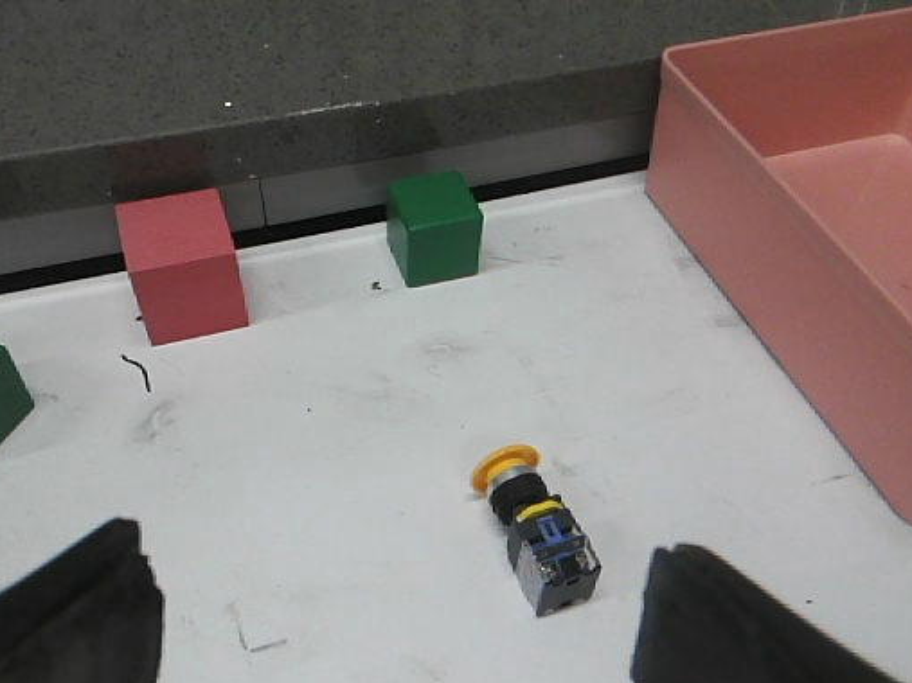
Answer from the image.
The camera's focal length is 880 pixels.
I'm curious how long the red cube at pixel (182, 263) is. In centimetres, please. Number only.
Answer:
8.2
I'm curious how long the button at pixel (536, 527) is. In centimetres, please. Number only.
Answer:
8.0
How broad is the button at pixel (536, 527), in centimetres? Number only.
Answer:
3.3
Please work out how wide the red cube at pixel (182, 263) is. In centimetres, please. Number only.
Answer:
5.7
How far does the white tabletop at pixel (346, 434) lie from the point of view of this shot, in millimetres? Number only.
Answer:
481
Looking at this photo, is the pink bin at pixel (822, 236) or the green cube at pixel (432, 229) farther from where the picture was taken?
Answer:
green cube
